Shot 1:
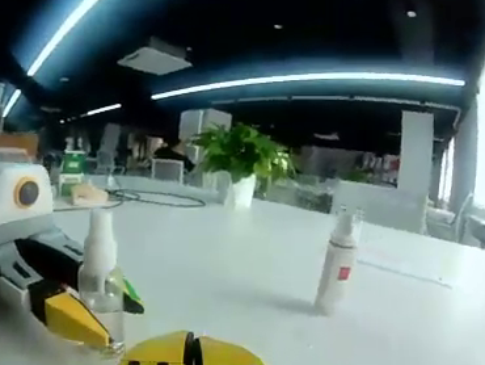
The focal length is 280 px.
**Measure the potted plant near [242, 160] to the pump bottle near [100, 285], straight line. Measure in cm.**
83.9

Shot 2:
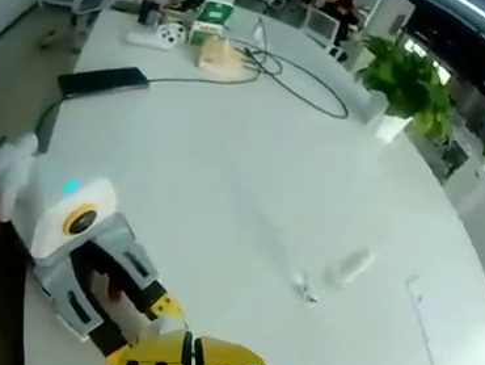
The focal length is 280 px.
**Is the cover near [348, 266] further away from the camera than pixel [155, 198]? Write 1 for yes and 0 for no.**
0

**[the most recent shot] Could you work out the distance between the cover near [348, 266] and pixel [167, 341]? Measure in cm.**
23.8

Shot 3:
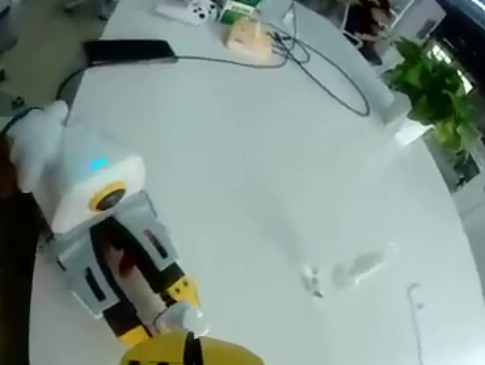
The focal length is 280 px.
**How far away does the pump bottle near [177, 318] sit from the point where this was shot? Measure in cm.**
14.9

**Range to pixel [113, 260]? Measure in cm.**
22.1

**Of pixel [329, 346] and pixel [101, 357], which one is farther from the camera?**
pixel [329, 346]

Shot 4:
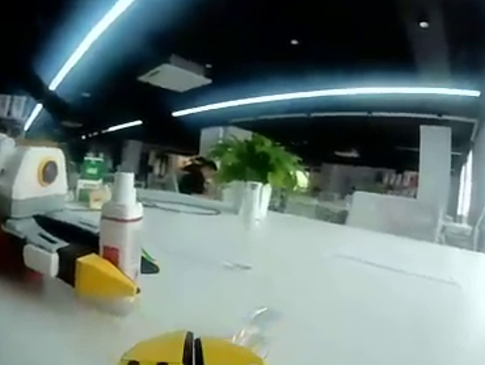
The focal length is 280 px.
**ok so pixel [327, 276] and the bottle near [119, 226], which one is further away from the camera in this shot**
pixel [327, 276]

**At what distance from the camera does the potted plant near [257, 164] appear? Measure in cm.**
98.1

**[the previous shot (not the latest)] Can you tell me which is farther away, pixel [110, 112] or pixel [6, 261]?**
pixel [110, 112]

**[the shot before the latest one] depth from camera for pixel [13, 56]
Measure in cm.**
114.4

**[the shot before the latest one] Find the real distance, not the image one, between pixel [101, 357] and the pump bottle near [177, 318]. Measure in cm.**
10.9

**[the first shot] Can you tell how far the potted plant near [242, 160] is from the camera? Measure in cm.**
97.8

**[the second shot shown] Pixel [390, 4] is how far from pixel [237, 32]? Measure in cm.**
442.7

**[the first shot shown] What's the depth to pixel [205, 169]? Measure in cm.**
101.1

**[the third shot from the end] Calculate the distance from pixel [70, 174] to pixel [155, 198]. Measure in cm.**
17.9

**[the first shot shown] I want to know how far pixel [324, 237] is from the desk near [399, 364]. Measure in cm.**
54.1

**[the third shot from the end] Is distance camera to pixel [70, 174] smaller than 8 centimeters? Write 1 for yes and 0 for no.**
0

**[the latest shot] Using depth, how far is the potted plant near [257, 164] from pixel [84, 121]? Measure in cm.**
513.3

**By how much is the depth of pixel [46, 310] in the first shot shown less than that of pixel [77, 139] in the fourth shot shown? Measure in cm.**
481.5

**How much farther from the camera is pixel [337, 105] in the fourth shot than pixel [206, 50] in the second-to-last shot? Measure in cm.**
392.5

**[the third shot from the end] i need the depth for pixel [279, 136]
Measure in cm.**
53.8

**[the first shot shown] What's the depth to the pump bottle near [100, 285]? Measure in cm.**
15.7

